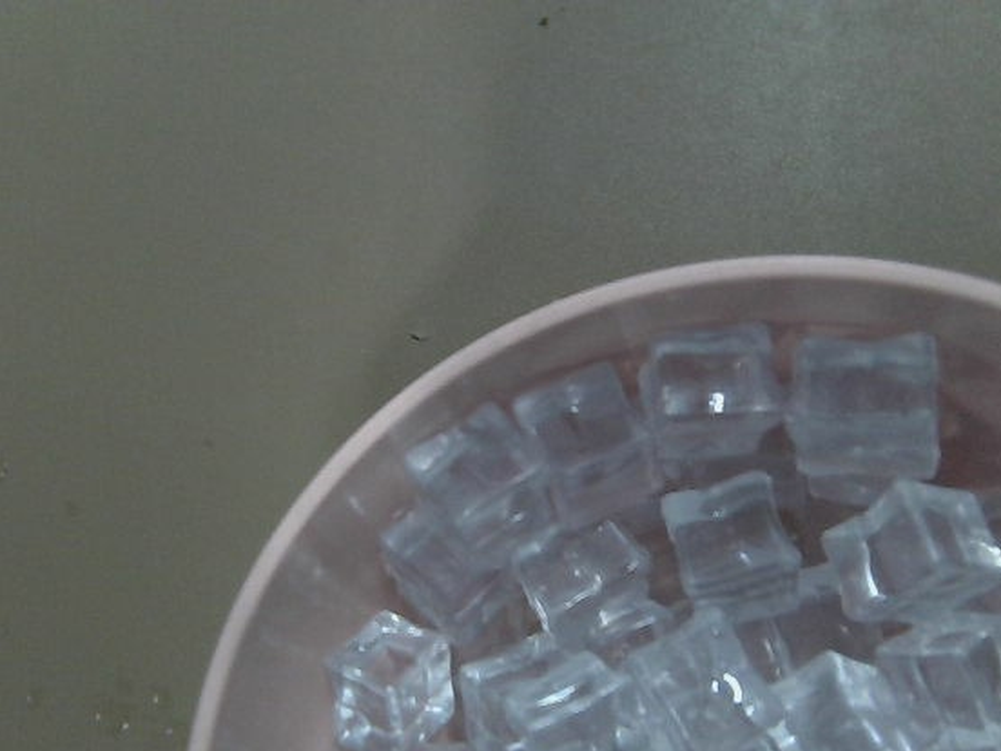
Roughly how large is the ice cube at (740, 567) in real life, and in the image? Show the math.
Actual size ≈ 2.7 cm
Edges: (718, 484), (754, 615)
Apparent size = √((754 - 718)² + (615 - 484)²) = 136 px
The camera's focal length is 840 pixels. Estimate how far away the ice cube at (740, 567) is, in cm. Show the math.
Depth = focal length · actual size / apparent size = 840 · 2.7 / 136 = 16.7 cm
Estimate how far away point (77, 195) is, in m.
0.257
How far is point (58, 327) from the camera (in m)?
0.257
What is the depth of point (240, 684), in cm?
14.9
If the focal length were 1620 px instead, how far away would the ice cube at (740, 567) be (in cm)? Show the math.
Depth = focal length · actual size / apparent size = 1620 · 2.7 / 136 = 32.2 cm
